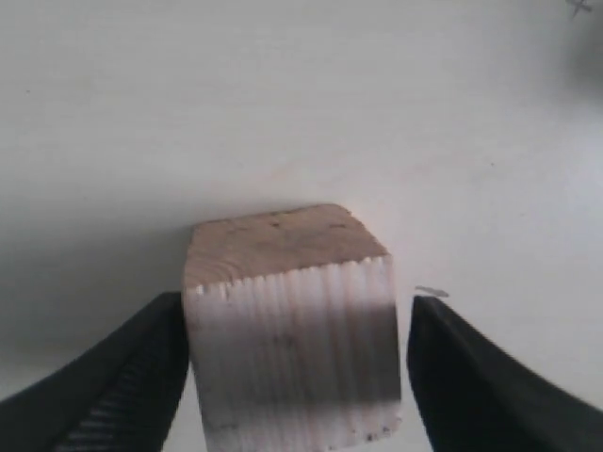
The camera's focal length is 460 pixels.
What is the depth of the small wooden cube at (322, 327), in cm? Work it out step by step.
Real size: about 4.8 cm
Opposite edges: (189, 339), (396, 321)
Size in pixels = sqrt((396 - 189)^2 + (339 - 321)^2) = 208 px
Depth = focal length * real size / size in pixels = 460 * 4.8 / 208 = 10.6 cm
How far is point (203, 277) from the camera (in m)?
0.105
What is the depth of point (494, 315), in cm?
17.7
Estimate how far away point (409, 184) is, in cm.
15.7
